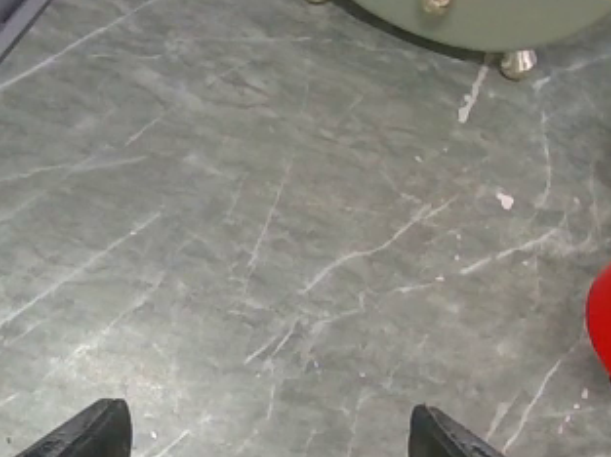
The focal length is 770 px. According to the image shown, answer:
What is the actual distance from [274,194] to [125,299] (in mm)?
114

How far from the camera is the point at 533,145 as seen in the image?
542 mm

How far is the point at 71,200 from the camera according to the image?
1.424ft

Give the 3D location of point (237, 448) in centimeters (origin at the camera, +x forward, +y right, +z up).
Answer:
(38.0, -3.5, -11.2)

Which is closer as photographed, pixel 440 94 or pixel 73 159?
pixel 73 159

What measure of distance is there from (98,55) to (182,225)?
133mm

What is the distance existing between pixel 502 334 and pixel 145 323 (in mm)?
209

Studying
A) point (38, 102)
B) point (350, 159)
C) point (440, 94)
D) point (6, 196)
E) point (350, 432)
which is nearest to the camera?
point (350, 432)

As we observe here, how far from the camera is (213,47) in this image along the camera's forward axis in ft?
1.702

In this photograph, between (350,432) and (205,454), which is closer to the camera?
(205,454)

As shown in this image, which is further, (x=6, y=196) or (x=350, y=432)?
(x=6, y=196)

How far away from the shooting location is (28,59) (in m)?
0.479

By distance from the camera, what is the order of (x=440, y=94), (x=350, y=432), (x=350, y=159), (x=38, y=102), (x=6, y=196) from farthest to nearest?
(x=440, y=94) > (x=350, y=159) > (x=38, y=102) > (x=6, y=196) > (x=350, y=432)

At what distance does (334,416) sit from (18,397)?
163 millimetres

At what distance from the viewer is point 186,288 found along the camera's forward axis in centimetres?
42.2

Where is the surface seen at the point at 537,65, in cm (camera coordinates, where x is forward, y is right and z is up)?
(58.6, 17.0, 11.8)

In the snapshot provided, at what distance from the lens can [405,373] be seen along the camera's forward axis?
426mm

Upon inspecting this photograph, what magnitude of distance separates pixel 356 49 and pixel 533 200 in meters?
0.159

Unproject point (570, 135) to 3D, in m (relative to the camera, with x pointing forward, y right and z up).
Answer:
(0.557, 0.187, 0.064)

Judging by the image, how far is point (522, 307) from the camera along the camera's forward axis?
18.44 inches

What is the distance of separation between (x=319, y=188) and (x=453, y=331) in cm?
11.9

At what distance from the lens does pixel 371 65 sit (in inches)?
21.44

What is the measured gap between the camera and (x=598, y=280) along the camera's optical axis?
0.337 meters
